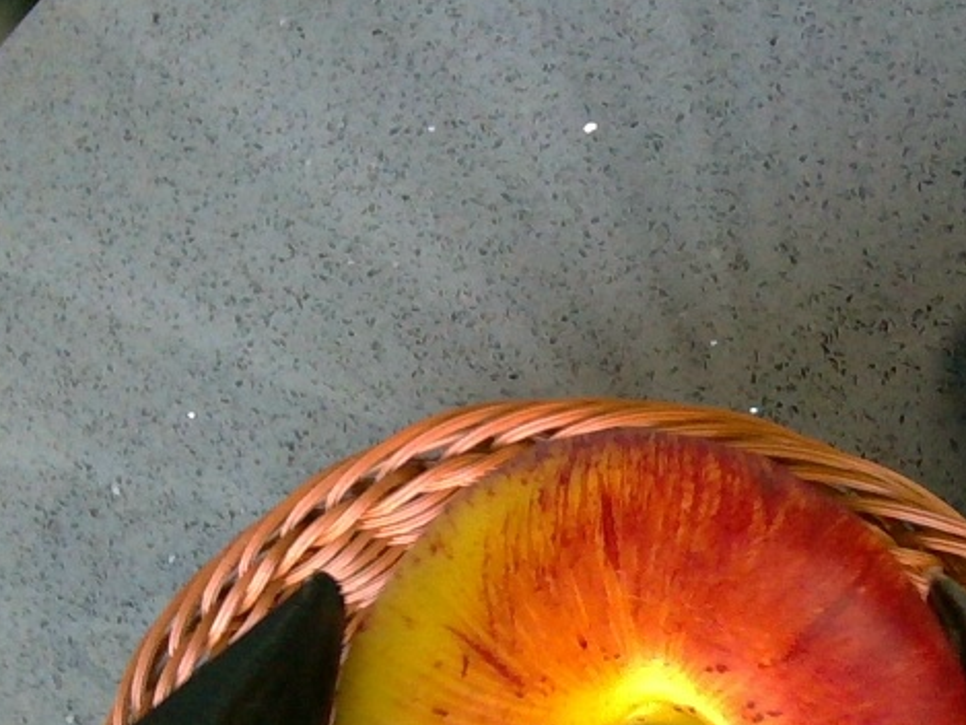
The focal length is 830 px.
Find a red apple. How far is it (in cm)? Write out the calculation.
Location: (647, 680)
Edge pixels: (345, 672), (960, 672)
Size in the image = 960 - 345 = 615 px
Real size ~ 6.4 cm
Depth = focal length * real size / size in the image = 830 * 6.4 / 615 = 8.6 cm
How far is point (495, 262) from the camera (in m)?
0.262
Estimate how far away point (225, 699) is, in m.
0.075
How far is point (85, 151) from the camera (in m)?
0.329
